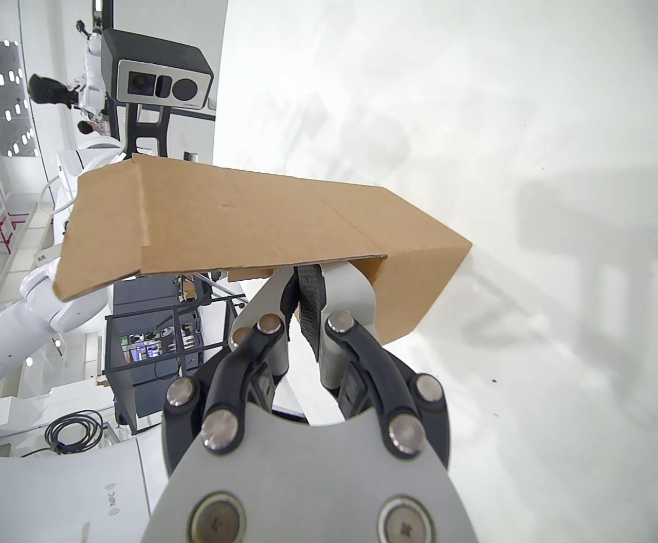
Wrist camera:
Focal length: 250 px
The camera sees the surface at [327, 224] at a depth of 11.0cm.
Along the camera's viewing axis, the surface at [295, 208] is 11.4cm out.
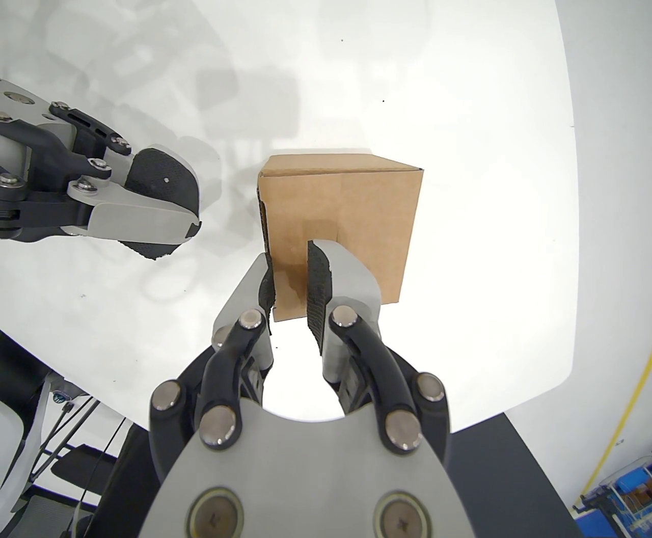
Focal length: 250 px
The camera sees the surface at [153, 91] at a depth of 15.8cm.
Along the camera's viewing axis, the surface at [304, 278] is 13.3cm out.
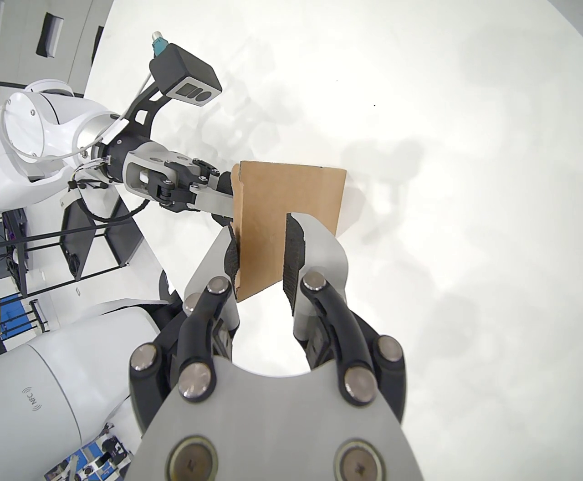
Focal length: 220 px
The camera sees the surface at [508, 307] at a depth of 18.6cm.
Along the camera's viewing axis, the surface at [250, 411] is 5.4cm out.
